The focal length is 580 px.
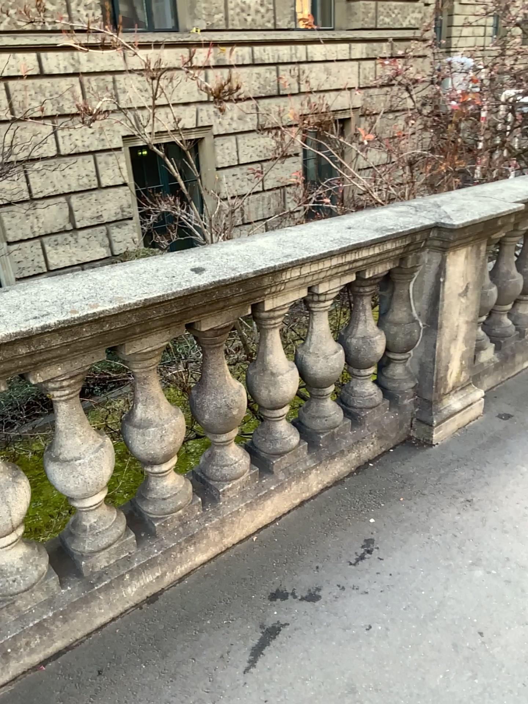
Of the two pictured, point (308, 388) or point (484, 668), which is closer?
point (484, 668)

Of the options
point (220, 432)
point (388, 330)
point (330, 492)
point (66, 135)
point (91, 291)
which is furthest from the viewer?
point (388, 330)

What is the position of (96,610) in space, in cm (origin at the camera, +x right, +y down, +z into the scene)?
(-51, 82, 179)

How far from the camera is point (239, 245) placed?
1894 millimetres

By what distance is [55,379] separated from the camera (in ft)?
5.22

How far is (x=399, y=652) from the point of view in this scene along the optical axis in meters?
1.71

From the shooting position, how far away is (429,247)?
233 centimetres

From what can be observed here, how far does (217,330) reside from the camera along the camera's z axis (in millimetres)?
1872

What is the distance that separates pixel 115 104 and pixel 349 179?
48.3 inches

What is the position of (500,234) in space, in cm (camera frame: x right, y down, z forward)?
(107, -50, 260)

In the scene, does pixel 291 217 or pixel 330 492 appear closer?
pixel 330 492

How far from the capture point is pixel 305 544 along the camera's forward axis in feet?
6.93

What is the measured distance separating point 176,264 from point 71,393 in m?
0.47

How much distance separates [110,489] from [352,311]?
1.18 metres

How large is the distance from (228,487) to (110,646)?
62 centimetres

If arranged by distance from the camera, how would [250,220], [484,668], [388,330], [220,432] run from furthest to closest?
[250,220] > [388,330] > [220,432] > [484,668]

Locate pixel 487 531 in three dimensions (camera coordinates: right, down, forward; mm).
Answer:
(832, 693, 2158)

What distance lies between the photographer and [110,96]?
216cm

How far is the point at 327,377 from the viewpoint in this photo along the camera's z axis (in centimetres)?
231

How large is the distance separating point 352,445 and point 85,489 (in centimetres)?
118

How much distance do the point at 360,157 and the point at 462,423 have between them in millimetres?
1443

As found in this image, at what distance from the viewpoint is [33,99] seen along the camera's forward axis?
2039mm

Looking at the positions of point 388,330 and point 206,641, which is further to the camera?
point 388,330
